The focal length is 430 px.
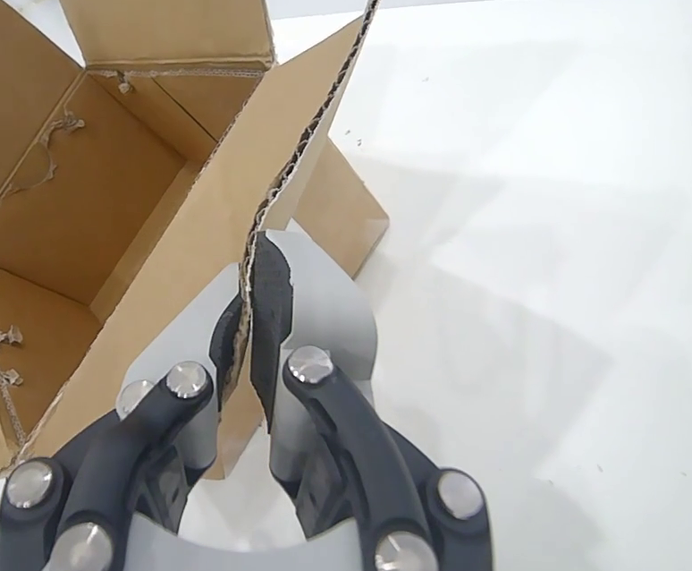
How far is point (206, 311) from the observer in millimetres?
99

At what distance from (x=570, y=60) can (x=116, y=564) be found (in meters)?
0.38

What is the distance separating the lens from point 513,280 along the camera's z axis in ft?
0.93

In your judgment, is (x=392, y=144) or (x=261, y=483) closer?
(x=261, y=483)

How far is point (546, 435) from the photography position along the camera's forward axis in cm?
24.6

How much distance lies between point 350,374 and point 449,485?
30 millimetres

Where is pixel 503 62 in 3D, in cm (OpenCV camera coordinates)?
(12.1, -17.1, 34.7)

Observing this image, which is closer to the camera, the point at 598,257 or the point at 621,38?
the point at 598,257

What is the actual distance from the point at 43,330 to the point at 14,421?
15.6 centimetres

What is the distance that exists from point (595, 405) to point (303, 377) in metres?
0.21

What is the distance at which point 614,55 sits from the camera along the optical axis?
12.08 inches

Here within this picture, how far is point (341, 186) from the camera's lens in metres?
0.27

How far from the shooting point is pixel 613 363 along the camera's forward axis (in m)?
0.24

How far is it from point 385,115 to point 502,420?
262 mm

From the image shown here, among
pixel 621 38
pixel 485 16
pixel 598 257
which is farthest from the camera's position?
pixel 485 16

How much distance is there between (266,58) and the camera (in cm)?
20.8

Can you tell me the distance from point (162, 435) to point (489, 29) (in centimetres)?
40.6

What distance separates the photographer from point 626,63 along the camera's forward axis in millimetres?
302

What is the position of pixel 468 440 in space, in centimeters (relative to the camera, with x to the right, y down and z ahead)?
(6.7, 8.8, 26.0)

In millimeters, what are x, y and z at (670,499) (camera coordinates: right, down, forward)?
(144, 96, 214)

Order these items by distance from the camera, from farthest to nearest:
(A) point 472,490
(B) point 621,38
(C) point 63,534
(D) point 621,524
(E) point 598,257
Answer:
(B) point 621,38
(E) point 598,257
(D) point 621,524
(A) point 472,490
(C) point 63,534

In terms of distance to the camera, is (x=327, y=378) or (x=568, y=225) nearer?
(x=327, y=378)

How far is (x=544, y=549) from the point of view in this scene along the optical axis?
0.23 metres
